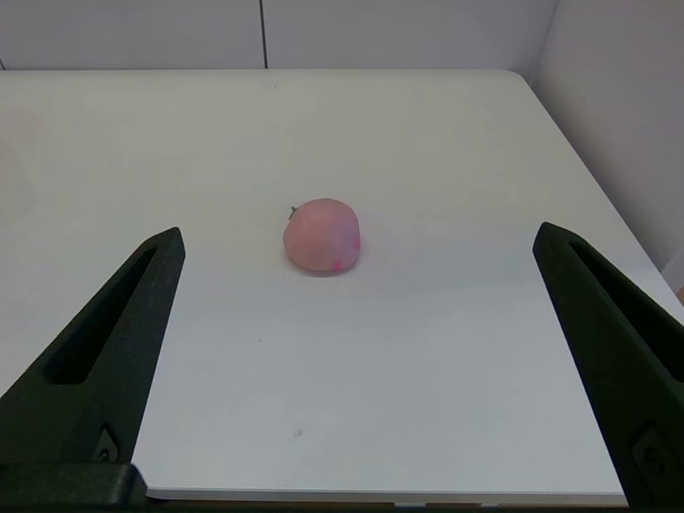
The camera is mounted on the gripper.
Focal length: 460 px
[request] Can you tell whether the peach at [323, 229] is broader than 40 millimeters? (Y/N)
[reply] Y
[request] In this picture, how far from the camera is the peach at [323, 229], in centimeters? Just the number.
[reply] 33.9
